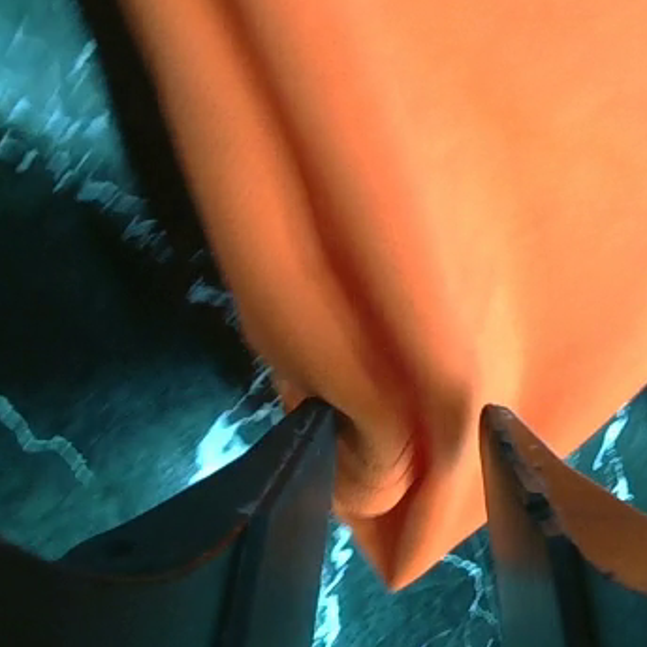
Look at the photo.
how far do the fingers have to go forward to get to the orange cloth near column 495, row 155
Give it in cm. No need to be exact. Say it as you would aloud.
five centimetres
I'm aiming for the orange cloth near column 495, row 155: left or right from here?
right
